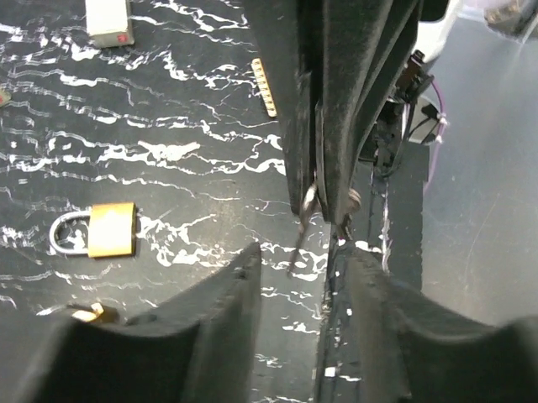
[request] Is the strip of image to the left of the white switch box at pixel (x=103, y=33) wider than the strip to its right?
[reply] No
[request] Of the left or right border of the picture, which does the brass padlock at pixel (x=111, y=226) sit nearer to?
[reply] Left
